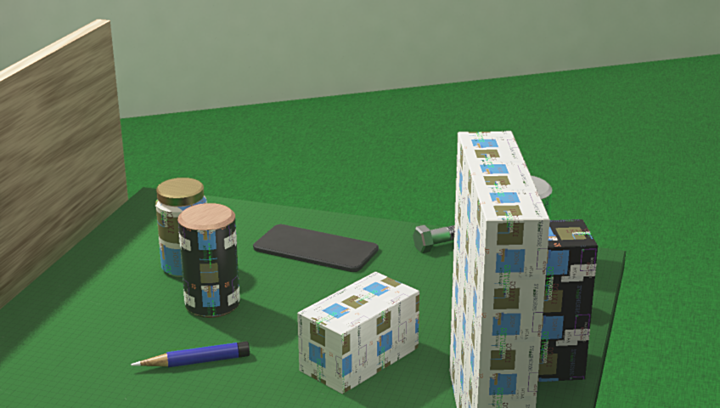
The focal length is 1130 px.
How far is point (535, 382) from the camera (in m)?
1.00
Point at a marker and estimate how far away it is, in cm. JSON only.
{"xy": [198, 355], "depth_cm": 123.8}
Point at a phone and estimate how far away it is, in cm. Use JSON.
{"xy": [316, 247], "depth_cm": 147.9}
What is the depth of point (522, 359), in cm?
99.2
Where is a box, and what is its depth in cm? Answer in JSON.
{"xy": [358, 331], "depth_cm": 118.1}
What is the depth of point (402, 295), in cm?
123.3
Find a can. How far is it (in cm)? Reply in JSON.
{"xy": [209, 259], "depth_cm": 129.8}
